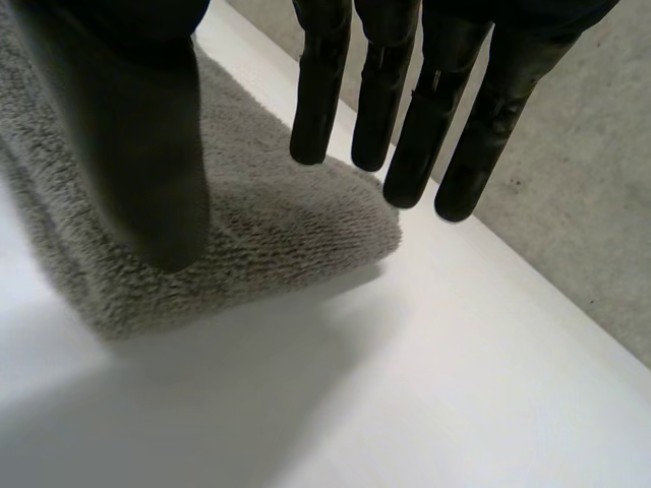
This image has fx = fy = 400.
Along the camera's viewing axis, the spot at pixel (607, 160) is 0.527m out.
Of the spot at pixel (280, 55) and the spot at pixel (648, 352), the camera is farther from the spot at pixel (280, 55).
The camera is separated from the spot at pixel (596, 142) by 0.531m.
From the lens, the spot at pixel (642, 183) is about 0.511m away.
The spot at pixel (528, 201) is at a depth of 0.584m.
From where the picture was taken, the spot at pixel (534, 267) is about 0.590m away.
